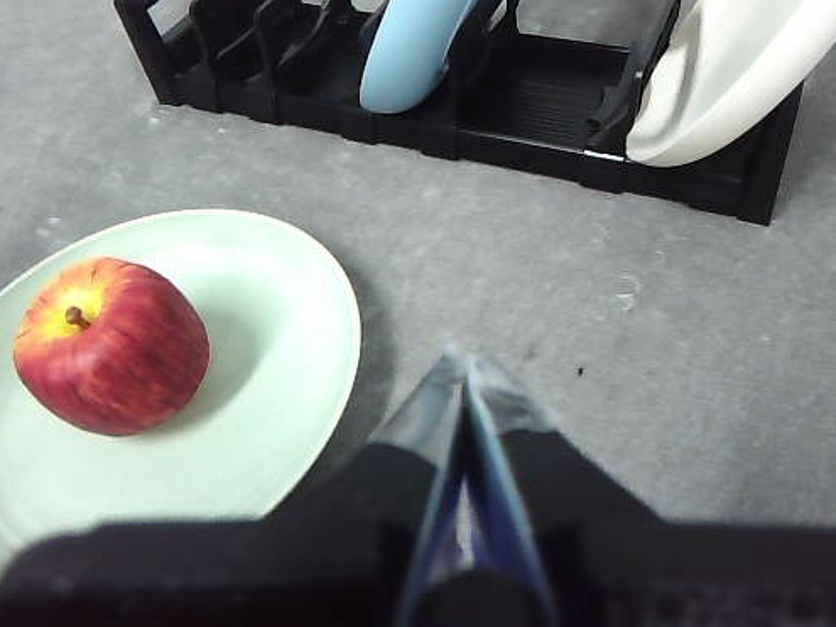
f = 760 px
Q1. More than 180 millimetres wide: is that true of the apple?
A) No
B) Yes
A1. A) No

Q2. Give me the range from the camera to the apple.
A) 655 millimetres
B) 298 millimetres
A2. B) 298 millimetres

